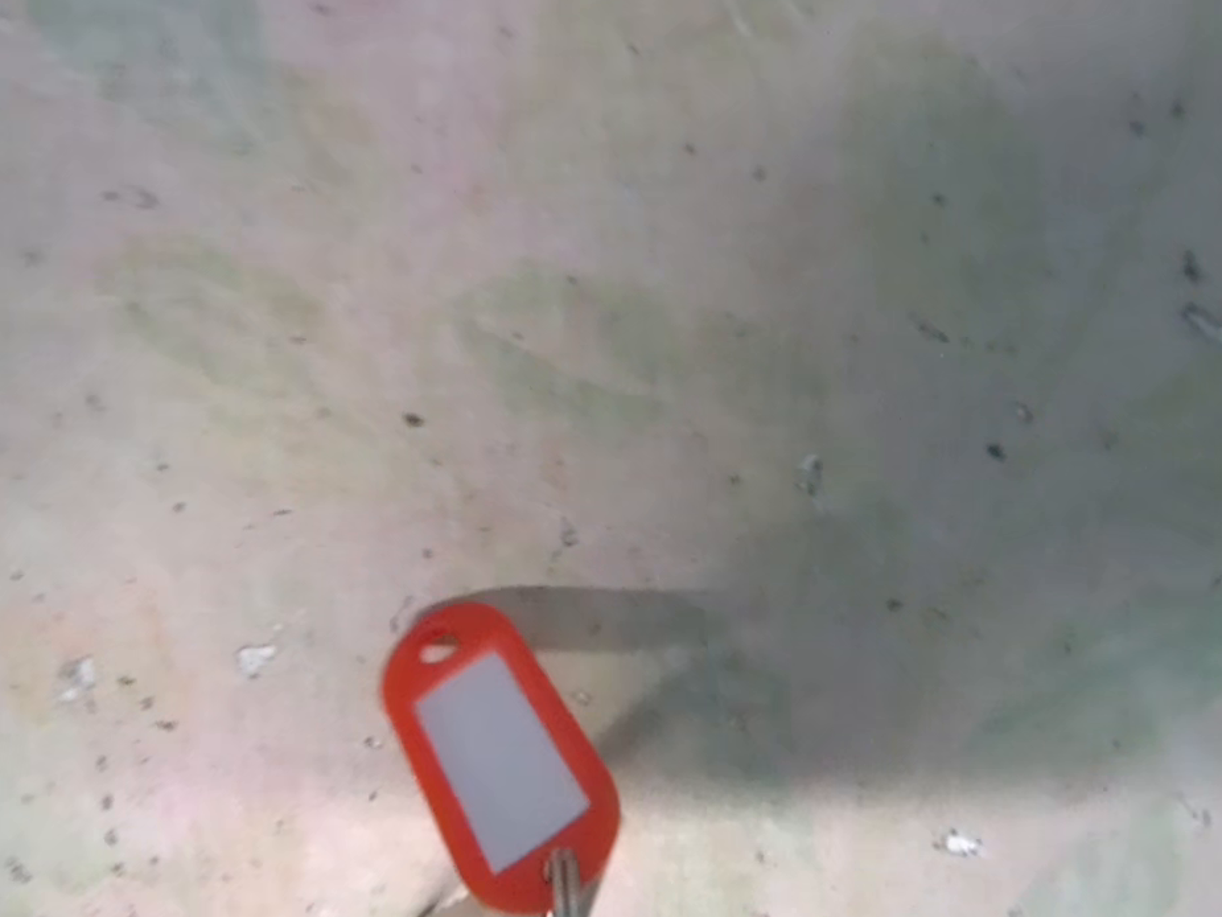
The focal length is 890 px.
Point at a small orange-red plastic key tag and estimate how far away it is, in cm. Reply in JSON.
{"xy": [515, 780], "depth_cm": 12.3}
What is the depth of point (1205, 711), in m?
0.13
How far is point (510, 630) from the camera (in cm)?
13.3
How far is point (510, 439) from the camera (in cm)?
13.2
